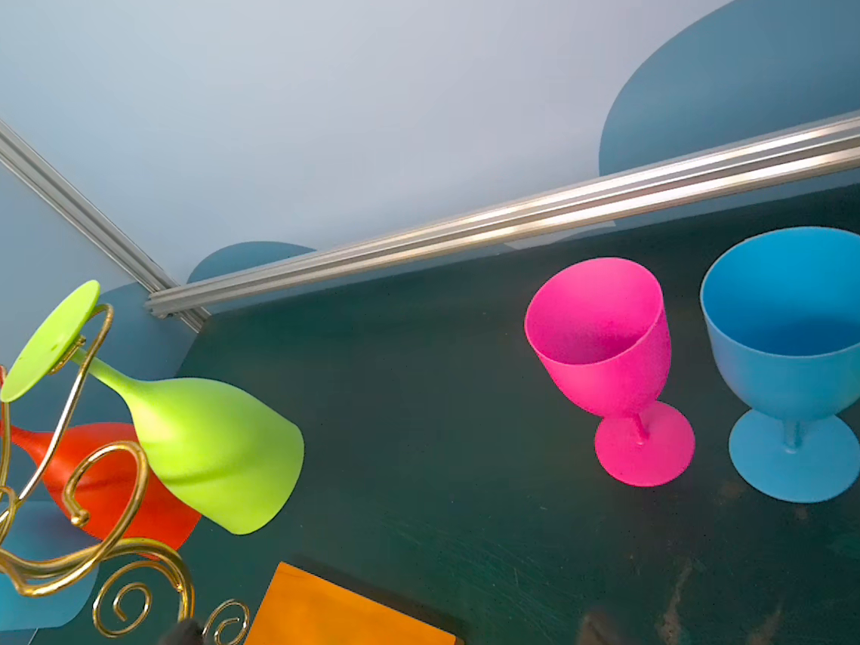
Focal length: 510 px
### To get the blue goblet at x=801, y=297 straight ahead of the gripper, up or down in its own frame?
down

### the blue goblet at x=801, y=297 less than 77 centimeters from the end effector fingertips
yes

